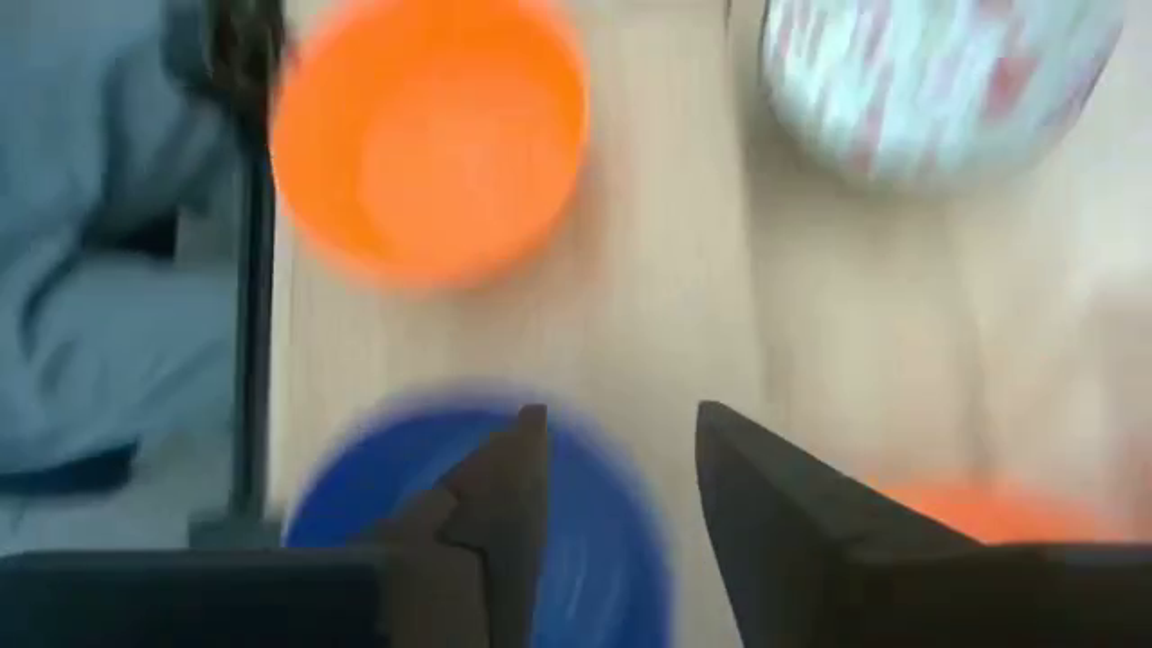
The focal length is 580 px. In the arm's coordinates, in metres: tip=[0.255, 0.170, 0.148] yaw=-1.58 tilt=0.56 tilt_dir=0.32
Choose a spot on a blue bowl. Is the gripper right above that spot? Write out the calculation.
Blue bowl: at (587, 535)
Spot straight below the gripper: (661, 424)
Offset right in the image ≈ -0.027 m
Offset up in the image ≈ -0.039 m
Image right, in the arm's axes = (cos(yaw), sin(yaw)) = (cos(-1.58), sin(-1.58)) = (-0.009, -1.000)
Image up, in the arm's axes = (-sin(yaw), cos(yaw)) = (1.000, -0.009)
Move = offset right · image right + offset up · image up = -0.027 · (-0.009, -1.000) + (-0.039) · (1.000, -0.009) = (-0.039, 0.027) m
New position = tip + move = (0.255, 0.170) + (-0.039, 0.027) = (0.216, 0.197) m
Length of the move = √((-0.039)² + 0.027²) = 0.047 m
Lined up (within 0.02 m)? 0.047 ≥ 0.02, so no
